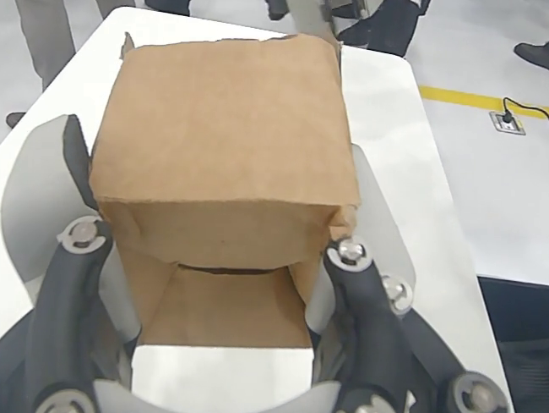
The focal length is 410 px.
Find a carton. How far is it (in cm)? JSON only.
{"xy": [224, 140], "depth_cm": 10.6}
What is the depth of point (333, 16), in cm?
26.4
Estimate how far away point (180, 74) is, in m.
0.130
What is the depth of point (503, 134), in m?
1.587
